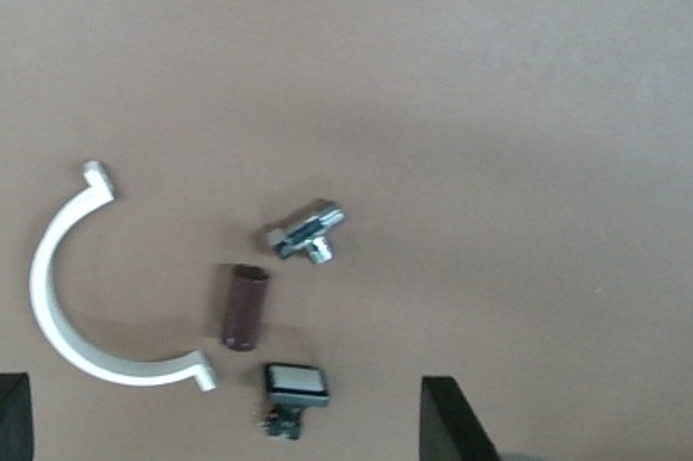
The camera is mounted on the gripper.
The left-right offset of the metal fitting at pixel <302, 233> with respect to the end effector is 1.4 in to the right.
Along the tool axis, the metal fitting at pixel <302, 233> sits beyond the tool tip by 13.1 in.
